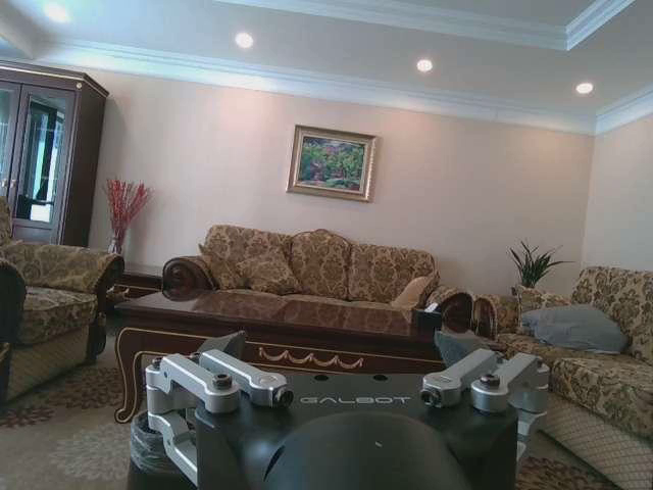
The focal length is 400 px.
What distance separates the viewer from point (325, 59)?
3522 mm

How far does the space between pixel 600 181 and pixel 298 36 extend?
10.290 feet

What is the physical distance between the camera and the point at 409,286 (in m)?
3.318

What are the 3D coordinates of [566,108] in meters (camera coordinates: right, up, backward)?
(2.422, 1.374, -3.910)

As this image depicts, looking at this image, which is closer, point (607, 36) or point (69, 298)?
point (69, 298)

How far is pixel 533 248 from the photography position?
3903 millimetres

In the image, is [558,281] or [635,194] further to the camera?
[558,281]

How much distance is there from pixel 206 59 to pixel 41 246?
92.69 inches

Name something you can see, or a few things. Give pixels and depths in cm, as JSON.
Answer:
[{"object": "table", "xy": [307, 331], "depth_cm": 170.9}]

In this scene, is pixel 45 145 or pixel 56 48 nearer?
pixel 45 145

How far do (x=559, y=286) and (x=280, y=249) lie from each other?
2747 millimetres

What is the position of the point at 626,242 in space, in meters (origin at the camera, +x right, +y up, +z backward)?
(2.639, 0.045, -3.418)

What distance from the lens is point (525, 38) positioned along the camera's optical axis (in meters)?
2.890

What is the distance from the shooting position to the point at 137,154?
375.1 cm

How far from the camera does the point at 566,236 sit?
12.872ft

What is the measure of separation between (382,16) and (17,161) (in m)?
3.152

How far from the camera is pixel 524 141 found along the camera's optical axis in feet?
12.894

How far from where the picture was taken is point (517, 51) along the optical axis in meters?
3.020
